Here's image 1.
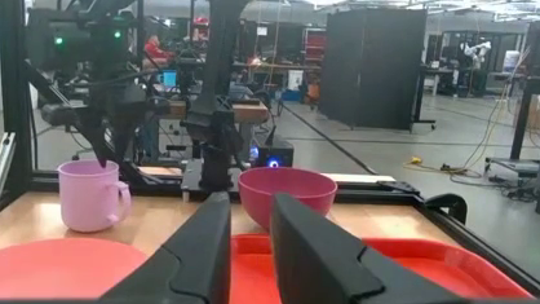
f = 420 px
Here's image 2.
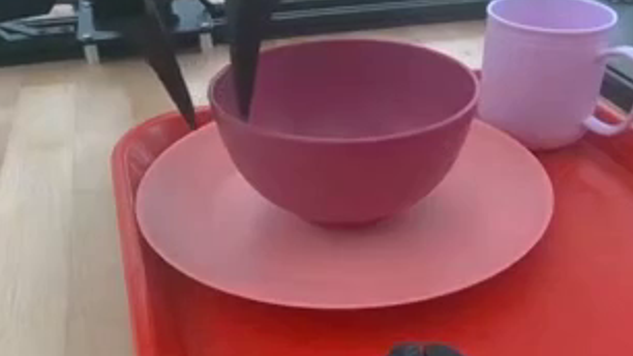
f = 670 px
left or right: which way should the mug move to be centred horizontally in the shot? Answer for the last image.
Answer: left
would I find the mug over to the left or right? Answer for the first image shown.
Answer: left
